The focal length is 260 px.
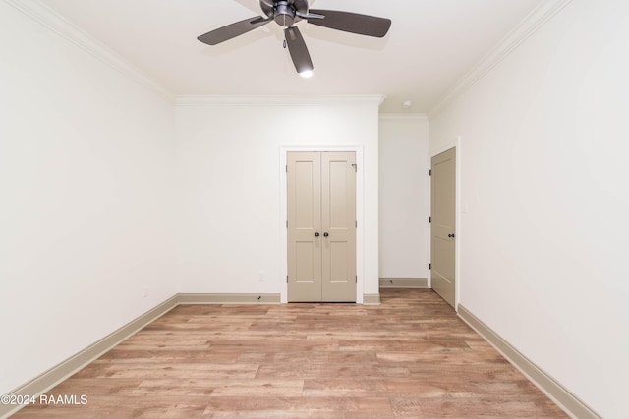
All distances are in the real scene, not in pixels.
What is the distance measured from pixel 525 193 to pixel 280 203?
2.58 meters

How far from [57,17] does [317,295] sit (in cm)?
366

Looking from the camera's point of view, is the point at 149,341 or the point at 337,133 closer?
the point at 149,341

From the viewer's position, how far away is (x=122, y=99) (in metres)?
2.65

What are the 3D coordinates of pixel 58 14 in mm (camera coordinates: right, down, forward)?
(-1941, -1483, 1969)

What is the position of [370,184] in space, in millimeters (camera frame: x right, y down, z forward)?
(743, -329, 3473)

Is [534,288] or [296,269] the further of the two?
[296,269]

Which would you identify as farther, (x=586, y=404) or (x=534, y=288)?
(x=534, y=288)

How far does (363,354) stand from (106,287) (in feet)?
8.10

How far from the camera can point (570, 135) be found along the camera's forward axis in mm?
1691

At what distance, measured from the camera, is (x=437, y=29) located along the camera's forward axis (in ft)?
6.86

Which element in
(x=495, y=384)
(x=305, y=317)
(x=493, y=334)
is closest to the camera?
(x=495, y=384)

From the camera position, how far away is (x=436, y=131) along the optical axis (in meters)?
3.83

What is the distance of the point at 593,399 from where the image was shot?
155 centimetres

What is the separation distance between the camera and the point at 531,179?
6.61 ft

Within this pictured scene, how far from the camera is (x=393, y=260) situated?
418cm

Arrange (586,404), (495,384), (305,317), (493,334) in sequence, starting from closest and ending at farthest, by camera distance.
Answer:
(586,404) < (495,384) < (493,334) < (305,317)

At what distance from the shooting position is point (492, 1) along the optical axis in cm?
181

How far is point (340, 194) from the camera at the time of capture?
3.50 meters

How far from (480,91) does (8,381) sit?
179 inches

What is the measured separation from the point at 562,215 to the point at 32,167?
12.1 feet

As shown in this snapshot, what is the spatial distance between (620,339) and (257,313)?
305 cm

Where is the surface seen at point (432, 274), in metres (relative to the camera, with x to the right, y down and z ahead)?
(1.82, 1.00, 3.99)
